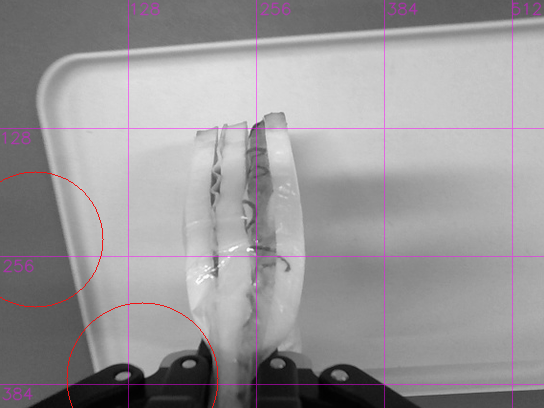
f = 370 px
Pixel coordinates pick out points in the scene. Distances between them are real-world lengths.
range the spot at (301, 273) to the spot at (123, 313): 203 mm
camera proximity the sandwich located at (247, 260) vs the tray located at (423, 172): the sandwich
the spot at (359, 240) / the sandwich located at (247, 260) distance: 149 mm
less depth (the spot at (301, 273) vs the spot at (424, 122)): the spot at (301, 273)
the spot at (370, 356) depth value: 289 mm
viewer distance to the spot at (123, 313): 285 mm
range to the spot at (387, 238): 268 mm
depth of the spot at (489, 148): 253 mm
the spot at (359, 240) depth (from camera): 268 mm
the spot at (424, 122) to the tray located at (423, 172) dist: 34 mm
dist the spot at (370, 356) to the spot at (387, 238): 99 mm
